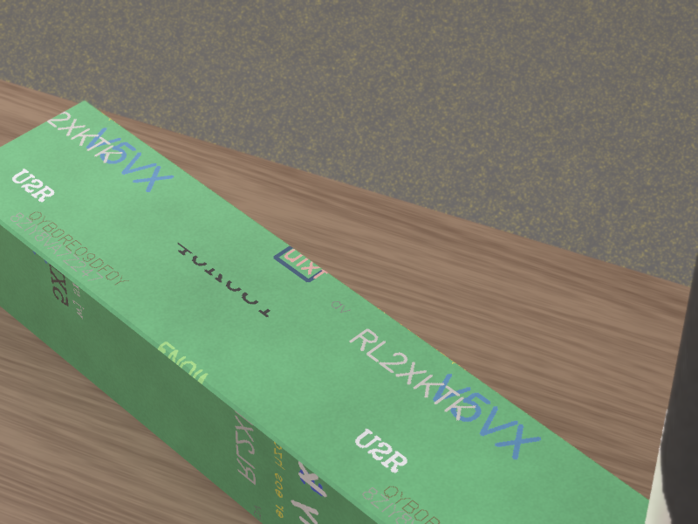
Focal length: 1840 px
Who is nearer to the camera, the spot at <546, 180> or the spot at <514, 523>? spot at <514, 523>
Work out how far the spot at <108, 41> is from the camera's viewpoint. I need it in feet. Leave out the unit. 6.4
Depth estimate for the spot at <351, 357>, please. I need it in feet. Leave out the unit. 1.5
Measure the straight-line distance from the spot at <202, 62> to the spot at <273, 383>. I need it in feet. Leave out the unit. 5.0
Along the viewing direction, how far away is the spot at <202, 62>, in feet? Leave out the unit. 6.3
Need the closer of the spot at <273, 383> and the spot at <133, 116> to the camera. spot at <273, 383>
Let me check the distance from the spot at <351, 357> to the spot at <514, 523>. I need it in feet. Leave out the unit. 0.2
